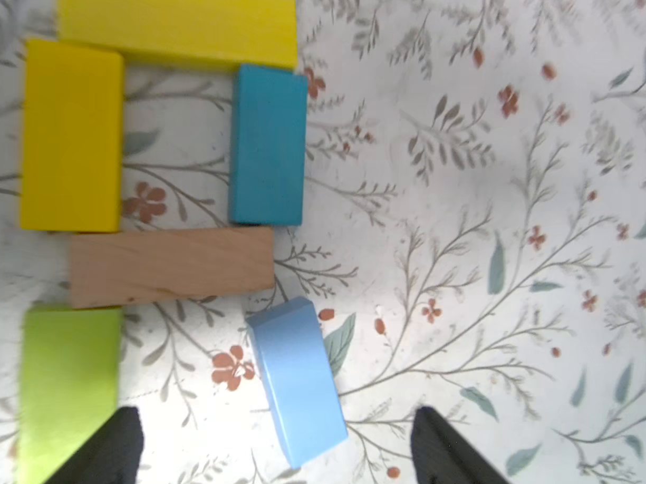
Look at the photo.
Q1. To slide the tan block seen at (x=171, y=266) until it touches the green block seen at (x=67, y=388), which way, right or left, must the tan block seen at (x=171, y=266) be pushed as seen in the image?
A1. Left.

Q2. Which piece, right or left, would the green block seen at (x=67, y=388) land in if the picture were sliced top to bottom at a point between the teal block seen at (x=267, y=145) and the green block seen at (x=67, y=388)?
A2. Left.

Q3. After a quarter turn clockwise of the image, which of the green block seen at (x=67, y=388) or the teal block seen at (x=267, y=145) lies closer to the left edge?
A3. The green block.

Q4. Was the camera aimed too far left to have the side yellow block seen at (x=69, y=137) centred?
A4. No.

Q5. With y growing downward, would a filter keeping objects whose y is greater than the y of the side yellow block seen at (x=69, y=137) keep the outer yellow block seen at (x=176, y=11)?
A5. No.

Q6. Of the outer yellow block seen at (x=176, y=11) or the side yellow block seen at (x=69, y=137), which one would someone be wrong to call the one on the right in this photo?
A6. The side yellow block.

